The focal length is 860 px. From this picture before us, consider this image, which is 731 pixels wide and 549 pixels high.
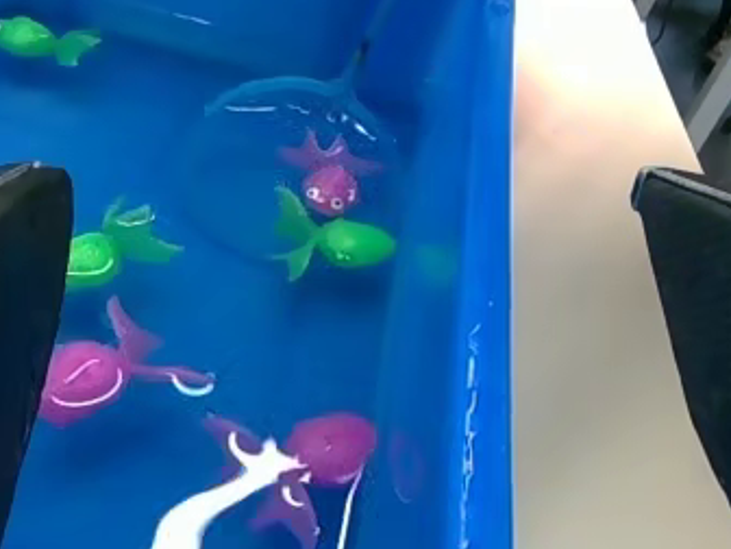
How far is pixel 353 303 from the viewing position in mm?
236

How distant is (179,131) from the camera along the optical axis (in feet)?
0.919

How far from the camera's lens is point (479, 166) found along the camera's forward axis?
19.1 centimetres

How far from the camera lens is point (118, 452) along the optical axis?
0.189 meters

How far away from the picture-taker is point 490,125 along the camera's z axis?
0.201 m

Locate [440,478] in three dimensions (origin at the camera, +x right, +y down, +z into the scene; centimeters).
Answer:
(1.2, 3.4, 14.5)

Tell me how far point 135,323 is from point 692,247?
15.7cm

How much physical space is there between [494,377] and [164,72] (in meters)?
0.198

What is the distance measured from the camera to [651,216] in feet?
0.332

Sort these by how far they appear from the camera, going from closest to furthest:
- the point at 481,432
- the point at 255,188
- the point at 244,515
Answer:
the point at 481,432 < the point at 244,515 < the point at 255,188

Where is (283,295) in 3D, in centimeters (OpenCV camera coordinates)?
(-2.3, 0.5, 23.5)

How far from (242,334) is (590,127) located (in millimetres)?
227

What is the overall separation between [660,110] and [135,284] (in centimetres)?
29.0

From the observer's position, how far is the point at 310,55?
0.297 meters

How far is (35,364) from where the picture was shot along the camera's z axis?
0.084 meters

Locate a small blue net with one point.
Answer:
(303, 131)

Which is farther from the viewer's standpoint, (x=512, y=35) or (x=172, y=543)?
(x=512, y=35)

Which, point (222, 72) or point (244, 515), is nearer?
point (244, 515)
